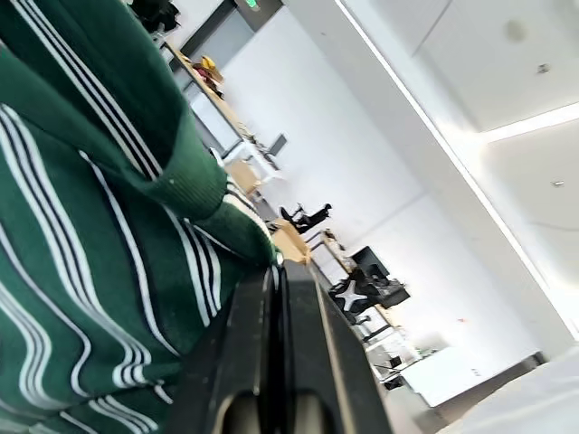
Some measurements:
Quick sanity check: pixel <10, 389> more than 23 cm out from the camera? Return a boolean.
false
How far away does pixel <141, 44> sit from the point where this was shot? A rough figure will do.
around 8 cm
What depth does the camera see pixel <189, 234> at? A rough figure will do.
around 9 cm
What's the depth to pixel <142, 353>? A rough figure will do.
around 10 cm
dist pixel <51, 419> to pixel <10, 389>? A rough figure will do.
around 2 cm
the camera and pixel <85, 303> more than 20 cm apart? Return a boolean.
false
